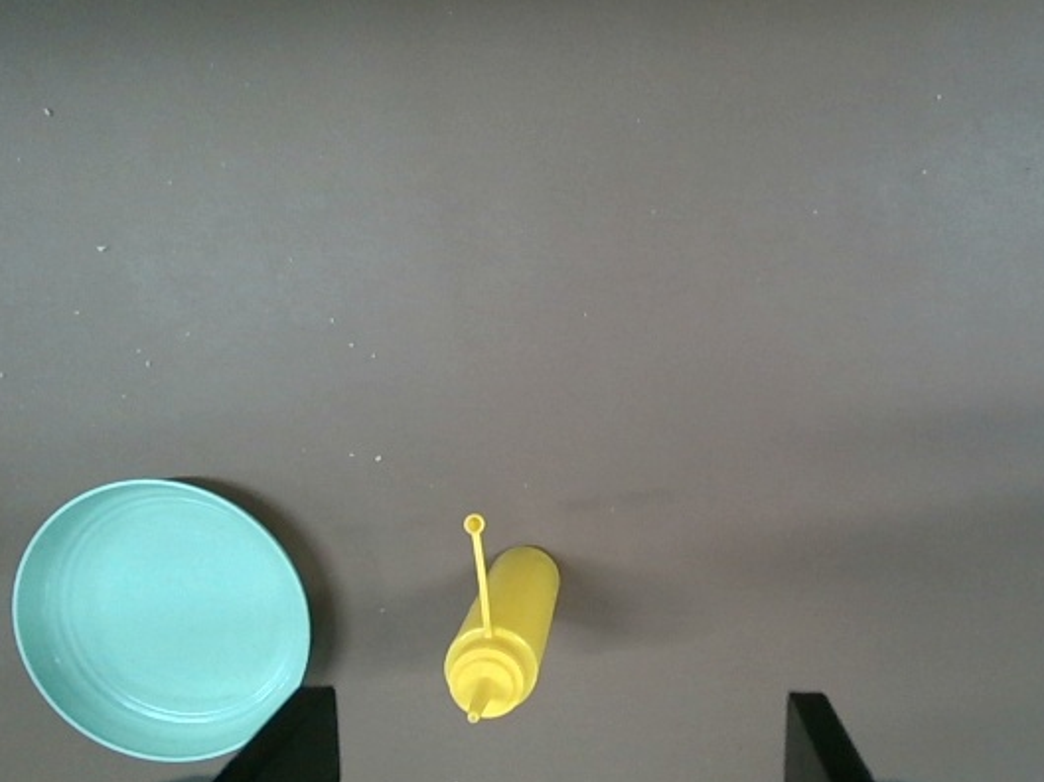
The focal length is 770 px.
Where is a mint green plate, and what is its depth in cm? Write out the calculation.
Position in the image: (162, 613)
Edges: (62, 715), (256, 521)
Size in the image = √((256 − 62)² + (715 − 521)²) = 274 px
Actual size ≈ 19.3 cm
Depth = focal length × actual size / size in the image = 770 × 19.3 / 274 = 54.2 cm
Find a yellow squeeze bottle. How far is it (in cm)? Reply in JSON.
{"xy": [494, 654], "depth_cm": 37.5}
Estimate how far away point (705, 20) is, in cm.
46.8
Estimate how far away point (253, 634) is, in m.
0.526
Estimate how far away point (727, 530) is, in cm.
51.5
